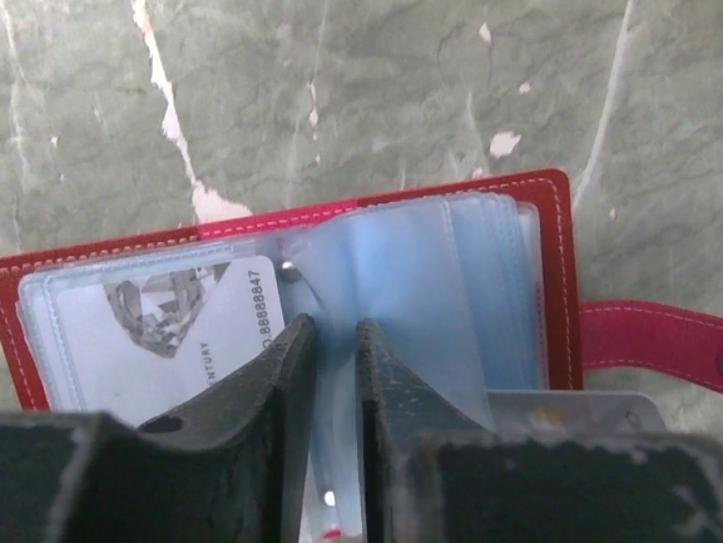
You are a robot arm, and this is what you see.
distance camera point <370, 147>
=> 145 mm
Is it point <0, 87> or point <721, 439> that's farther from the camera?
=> Point <721, 439>
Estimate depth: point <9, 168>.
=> 140 mm
